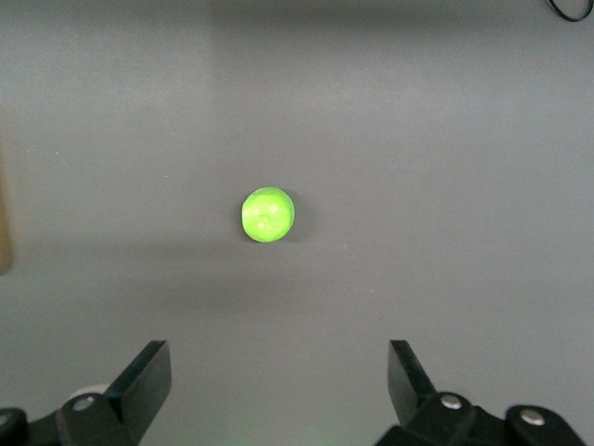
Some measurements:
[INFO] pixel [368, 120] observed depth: 0.538m
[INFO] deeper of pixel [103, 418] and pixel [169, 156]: pixel [169, 156]
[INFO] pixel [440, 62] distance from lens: 0.519m
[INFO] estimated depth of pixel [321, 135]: 0.543m
